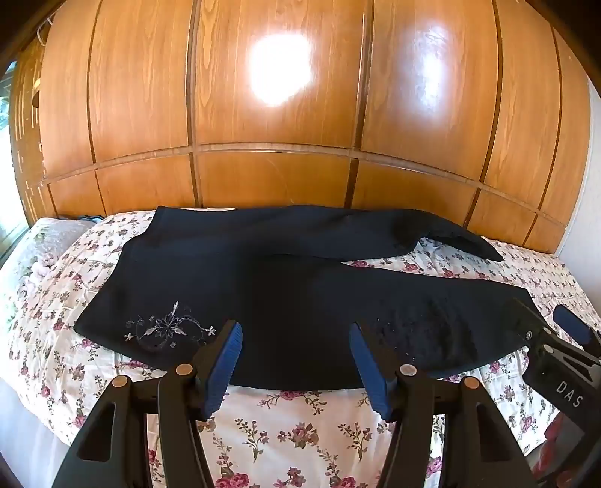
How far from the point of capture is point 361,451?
0.519 ft

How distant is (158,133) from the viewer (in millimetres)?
442

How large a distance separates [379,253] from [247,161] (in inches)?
14.13

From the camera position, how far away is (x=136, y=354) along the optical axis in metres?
0.220

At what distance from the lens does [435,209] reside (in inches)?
21.30

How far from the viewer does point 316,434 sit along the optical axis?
0.574ft

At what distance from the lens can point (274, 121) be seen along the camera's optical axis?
0.442 metres

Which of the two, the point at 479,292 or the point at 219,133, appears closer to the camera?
the point at 479,292

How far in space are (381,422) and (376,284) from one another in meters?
0.204

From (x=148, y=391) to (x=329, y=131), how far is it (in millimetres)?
528

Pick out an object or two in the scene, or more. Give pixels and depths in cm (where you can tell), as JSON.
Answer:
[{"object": "pillow", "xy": [34, 244]}, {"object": "glossy wooden wardrobe", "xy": [282, 113], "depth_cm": 42.8}, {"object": "pale flower embroidery", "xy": [169, 330], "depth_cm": 25.3}, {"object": "floral bedspread", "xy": [301, 432], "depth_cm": 17.8}]

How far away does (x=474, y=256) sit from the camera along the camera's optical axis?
436mm

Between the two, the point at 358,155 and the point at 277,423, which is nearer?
the point at 277,423

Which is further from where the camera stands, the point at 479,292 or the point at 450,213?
the point at 450,213

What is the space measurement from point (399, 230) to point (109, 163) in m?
0.804

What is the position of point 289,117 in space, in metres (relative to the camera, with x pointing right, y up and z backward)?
(-0.012, 0.312, -0.435)

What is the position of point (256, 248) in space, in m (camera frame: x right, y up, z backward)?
(-0.063, 0.021, -0.373)

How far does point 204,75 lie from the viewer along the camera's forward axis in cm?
36.4
